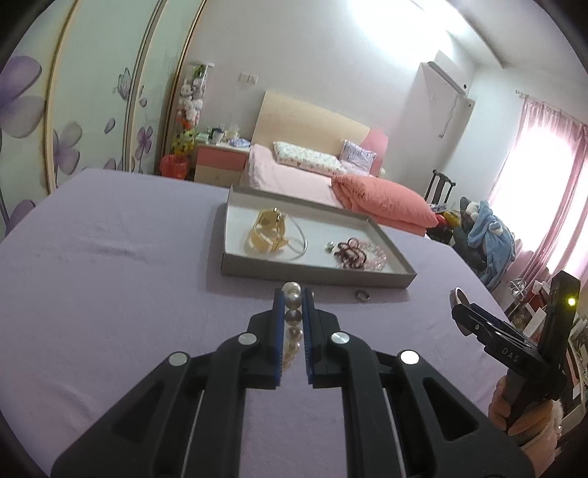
Camera-to-pixel x=247, y=188 range?
(A) 0.7 ft
(B) 1.4 ft
(B) 1.4 ft

which is nearer, pixel x=278, y=70 or pixel x=472, y=193
(A) pixel x=278, y=70
(B) pixel x=472, y=193
(A) pixel x=278, y=70

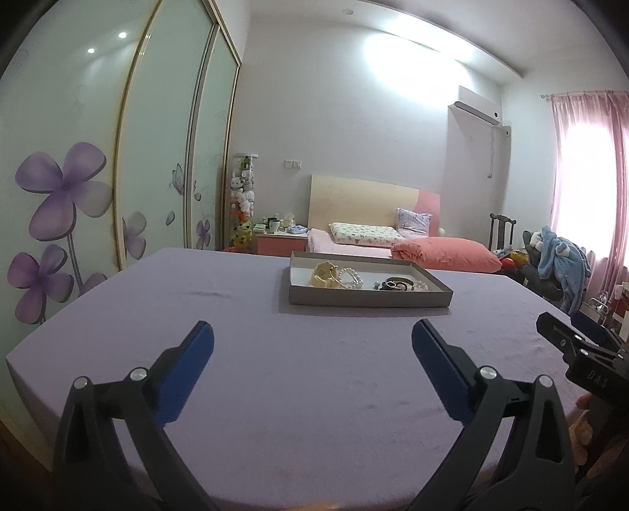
Camera-to-pixel x=347, y=197 range?
(A) 4.5 ft
(B) 2.6 ft
(C) 7.7 ft
(C) 7.7 ft

which is nearer, pixel x=446, y=357 or pixel x=138, y=321
(A) pixel x=446, y=357
(B) pixel x=138, y=321
(A) pixel x=446, y=357

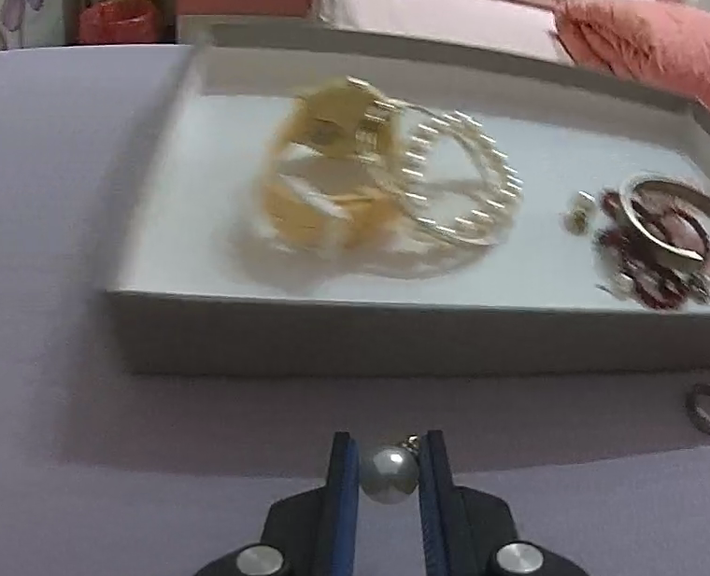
Camera-to-pixel x=22, y=117 range?
(A) 0.9 ft
(B) 0.4 ft
(A) 0.9 ft

which is nearer, pixel x=549, y=414 or pixel x=97, y=565
(A) pixel x=549, y=414
(B) pixel x=97, y=565
(B) pixel x=97, y=565

